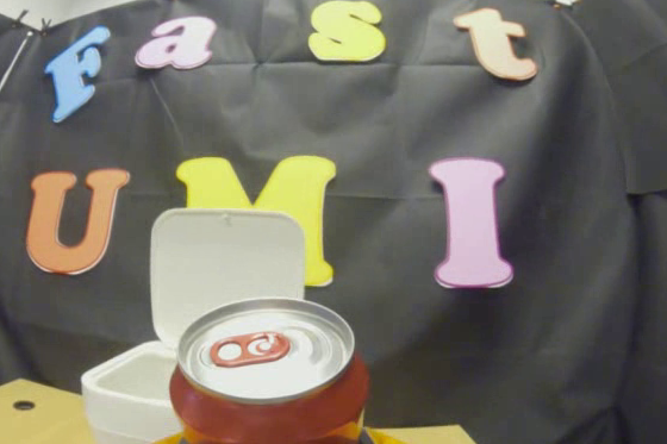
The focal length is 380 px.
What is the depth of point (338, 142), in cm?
76.0
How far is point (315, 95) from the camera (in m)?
0.774
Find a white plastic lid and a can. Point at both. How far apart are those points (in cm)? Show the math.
White plastic lid: pixel (228, 254), depth ≈ 44.0 cm
Can: pixel (270, 376), depth ≈ 10.0 cm
Gap across the image ≈ 8.4 cm
Depth gap = 44.0 - 10.0 = 34.0 cm
Straight-line distance = √(gap across the image² + depth gap²) = √(8.4² + 34.0²) = 35.0 cm
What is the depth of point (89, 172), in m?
0.843
